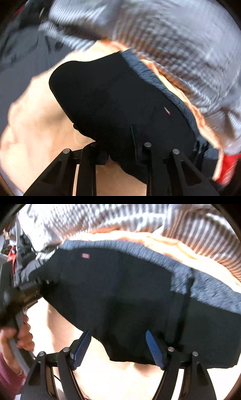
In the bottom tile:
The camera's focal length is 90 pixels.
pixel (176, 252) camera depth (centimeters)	15.7
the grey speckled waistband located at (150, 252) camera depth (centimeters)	15.6
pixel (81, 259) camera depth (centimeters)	19.2
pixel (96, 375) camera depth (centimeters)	16.7
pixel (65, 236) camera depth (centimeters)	21.4
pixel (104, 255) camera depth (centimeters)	17.9
